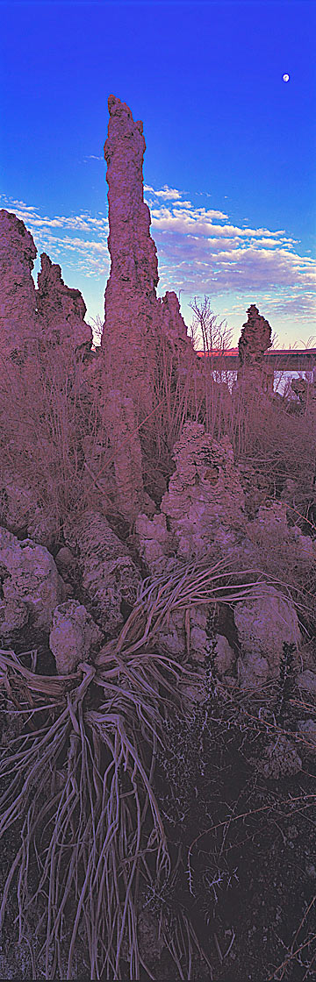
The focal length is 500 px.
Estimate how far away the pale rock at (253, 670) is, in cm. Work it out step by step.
Endpoints: (252, 653), (252, 687)
Real size ≈ 10.3 cm
Apparent size = 687 − 653 = 34 px
Distance = focal length × real size ÷ apparent size = 500 × 10.3 ÷ 34 = 151.5 cm
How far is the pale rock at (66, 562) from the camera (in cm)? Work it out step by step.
Endpoints: (62, 547), (72, 579)
Real size ≈ 14.6 cm
Apparent size = √((72 − 62)² + (579 − 547)²) = 34 px
Distance = focal length × real size ÷ apparent size = 500 × 14.6 ÷ 34 = 214.7 cm
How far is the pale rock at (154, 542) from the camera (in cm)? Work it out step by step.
Endpoints: (143, 514), (154, 572)
Real size ≈ 24.0 cm
Apparent size = √((154 − 143)² + (572 − 514)²) = 59 px
Distance = focal length × real size ÷ apparent size = 500 × 24.0 ÷ 59 = 203.4 cm
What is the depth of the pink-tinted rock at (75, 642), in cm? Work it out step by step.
Endpoints: (68, 601), (68, 674)
Real size ≈ 23.1 cm
Apparent size = 674 − 601 = 73 px
Distance = focal length × real size ÷ apparent size = 500 × 23.1 ÷ 73 = 158.2 cm
